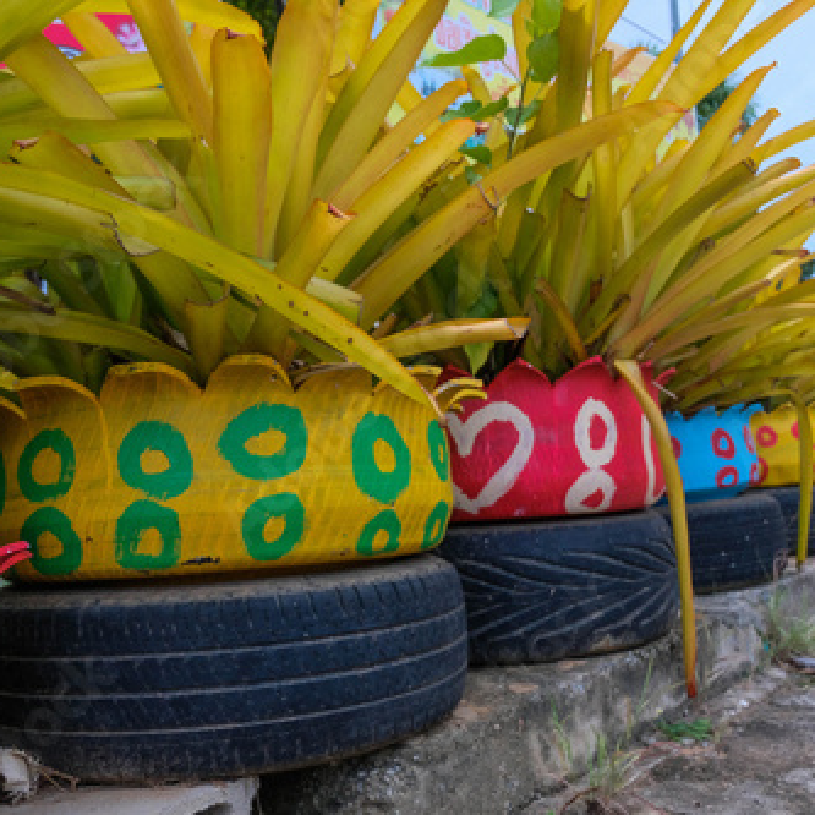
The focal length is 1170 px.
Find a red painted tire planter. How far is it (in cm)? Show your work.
Location: (554, 446)
Edge pixels: (451, 456), (652, 439)
Size in pixels = √((652 − 451)² + (456 − 439)²) = 202 px
Physical size ≈ 38.2 cm
Distance from the camera = focal length × physical size ÷ size in pixels = 1170 × 38.2 ÷ 202 = 221.3 cm
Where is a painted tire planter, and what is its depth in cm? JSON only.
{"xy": [211, 473], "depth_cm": 157.9}
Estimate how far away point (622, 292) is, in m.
2.250
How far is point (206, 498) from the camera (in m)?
1.569
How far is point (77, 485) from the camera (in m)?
1.591
